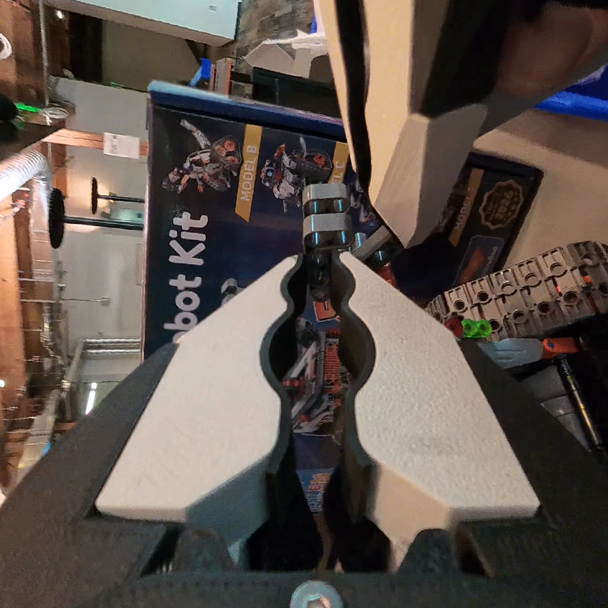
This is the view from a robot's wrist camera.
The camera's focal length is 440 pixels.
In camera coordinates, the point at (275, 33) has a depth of 471 centimetres.
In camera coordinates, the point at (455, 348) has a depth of 9 centimetres.
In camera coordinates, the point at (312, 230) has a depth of 13 centimetres.
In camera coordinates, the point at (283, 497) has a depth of 7 centimetres.
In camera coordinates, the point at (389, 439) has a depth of 7 centimetres.
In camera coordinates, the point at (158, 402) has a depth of 8 centimetres.
